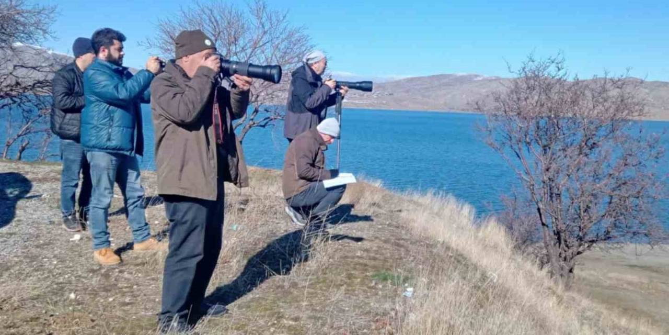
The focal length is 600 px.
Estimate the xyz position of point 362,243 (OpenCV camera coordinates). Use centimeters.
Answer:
(31, 84, 659)

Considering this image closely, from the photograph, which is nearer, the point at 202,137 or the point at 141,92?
the point at 202,137

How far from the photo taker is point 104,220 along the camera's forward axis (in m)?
5.17

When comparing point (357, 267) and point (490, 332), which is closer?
point (490, 332)

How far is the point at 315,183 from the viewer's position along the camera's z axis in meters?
6.53

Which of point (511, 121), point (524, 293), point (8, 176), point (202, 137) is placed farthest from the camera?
point (511, 121)

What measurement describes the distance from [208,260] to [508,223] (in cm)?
1353

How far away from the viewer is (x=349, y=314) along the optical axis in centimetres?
447

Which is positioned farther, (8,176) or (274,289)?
(8,176)

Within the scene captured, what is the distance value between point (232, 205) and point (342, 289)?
3.18 metres

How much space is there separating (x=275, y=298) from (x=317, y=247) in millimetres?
1244

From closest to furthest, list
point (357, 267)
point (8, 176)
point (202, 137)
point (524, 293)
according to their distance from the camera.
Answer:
point (202, 137) < point (357, 267) < point (524, 293) < point (8, 176)

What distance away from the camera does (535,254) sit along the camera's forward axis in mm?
13938

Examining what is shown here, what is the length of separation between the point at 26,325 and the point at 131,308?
2.24ft

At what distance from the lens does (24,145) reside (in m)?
17.8

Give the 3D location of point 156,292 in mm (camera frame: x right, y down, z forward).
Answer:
(-1381, 968, 4625)

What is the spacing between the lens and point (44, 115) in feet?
59.7

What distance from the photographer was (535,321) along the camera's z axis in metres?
5.59

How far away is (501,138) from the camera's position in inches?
553

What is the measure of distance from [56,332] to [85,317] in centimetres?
24

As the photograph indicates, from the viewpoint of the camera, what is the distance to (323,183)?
257 inches

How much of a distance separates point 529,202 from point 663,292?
153 inches

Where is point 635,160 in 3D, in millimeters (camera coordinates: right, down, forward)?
(6265, -147, 12453)
